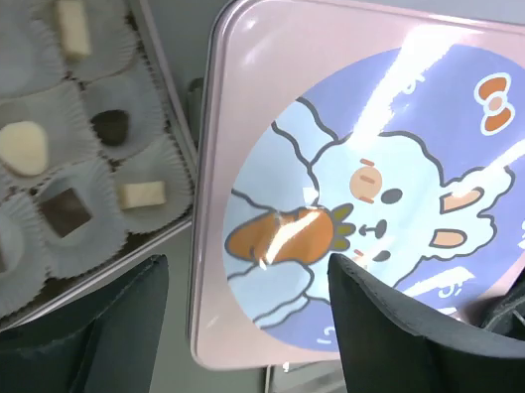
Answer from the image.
- If two balls were rolled at equal speed straight from the camera, one to the chocolate at x=21, y=146 and one to the lid at x=378, y=184, which object would be hit later, the chocolate at x=21, y=146 or the lid at x=378, y=184?
- The chocolate.
- If a robot cleared objects in order of distance from the camera, farthest first, would the chocolate at x=21, y=146 be cleared before the lid at x=378, y=184?
- Yes.
- Would the NumPy slice img[:, img.shape[1] // 2:] include the chocolate at x=21, y=146?
- No.
- For someone standing behind the camera and looking the same way, is the chocolate at x=21, y=146 to their left or right?
- Left.
- If you faced the camera, which of your ears, right or left, would be nearer to the lid at x=378, y=184?
- Left.
